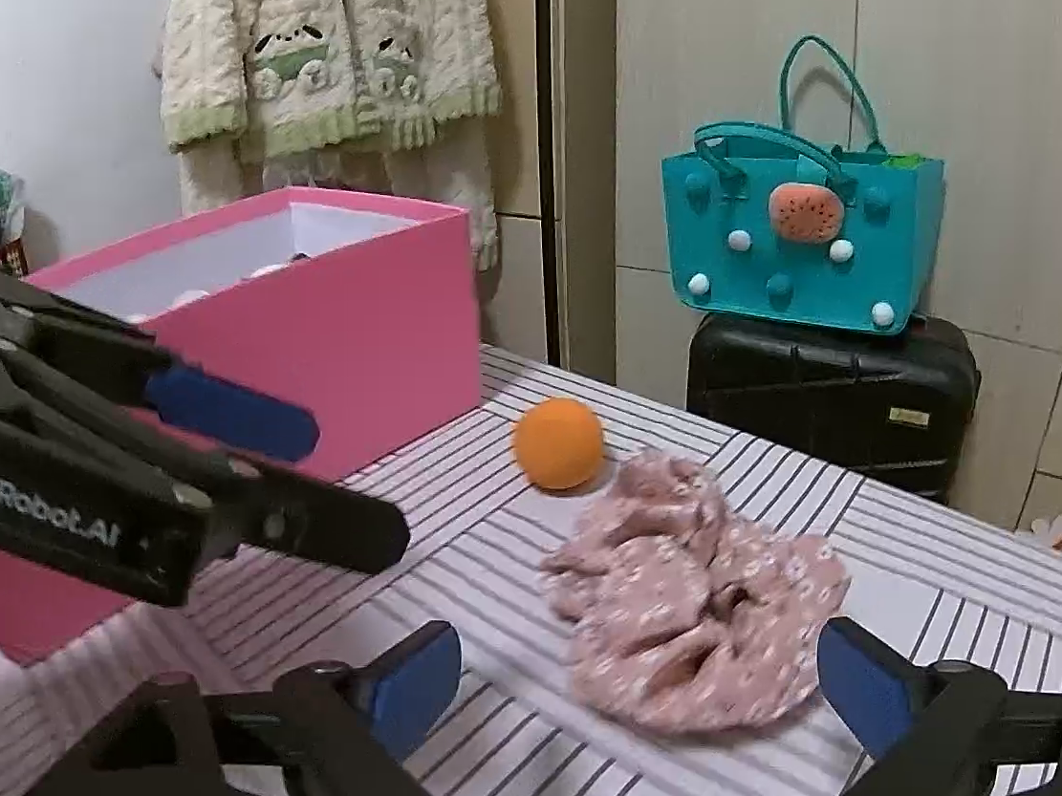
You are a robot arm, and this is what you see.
I'd like the distance from the camera to the black suitcase. (Unit: metres) Use a full sentence. Answer: Relative to the camera, the black suitcase sits at a depth of 0.807 m.
Please identify which of the pink box and the fluffy cardigan is nearest the camera. Use a full sentence. Answer: In the depth comparison of the pink box and the fluffy cardigan, the closer one is the pink box.
What width must the gripper clear to close on the orange soft ball in metres? Use a full sentence. Answer: The span of the orange soft ball from edge to edge is 0.042 m.
From where the camera stands, is the crumpled pink floral cloth or the teal bag closer? Use a full sentence. Answer: Of the crumpled pink floral cloth and the teal bag, the shallower in depth is the crumpled pink floral cloth.
How far off is the orange soft ball from whoever took this picture in metres? Use a full sentence. Answer: The depth of the orange soft ball is 0.308 m.
